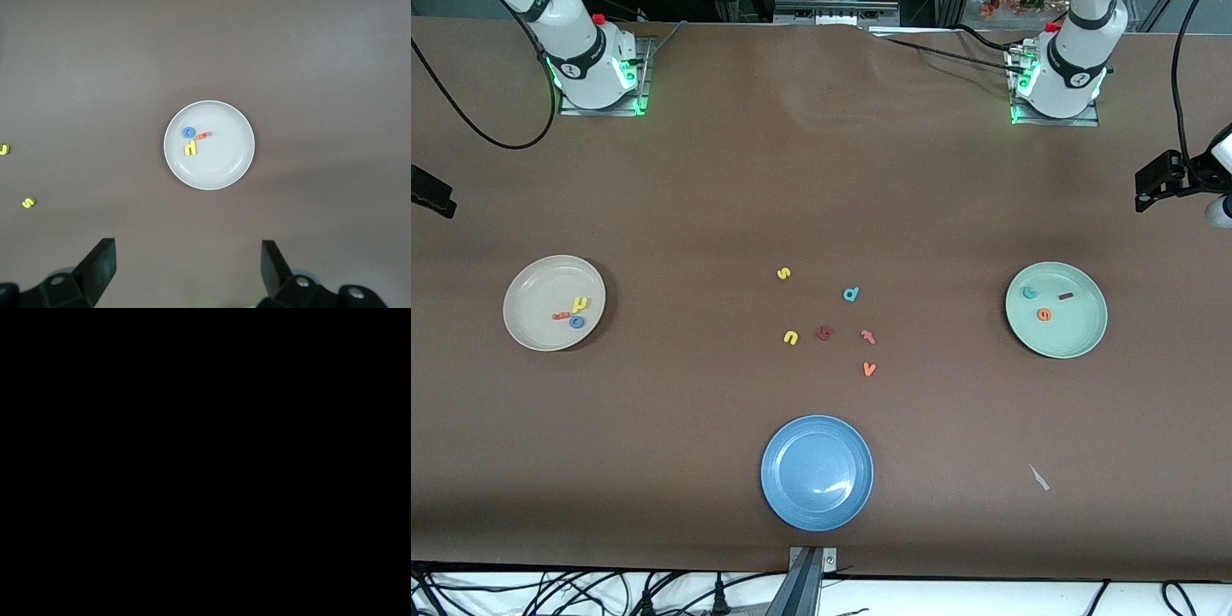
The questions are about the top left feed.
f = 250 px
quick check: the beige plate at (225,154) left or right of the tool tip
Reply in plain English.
To line up with the beige plate at (225,154), the gripper must shift right.
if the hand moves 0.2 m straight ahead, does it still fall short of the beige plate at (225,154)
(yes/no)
yes
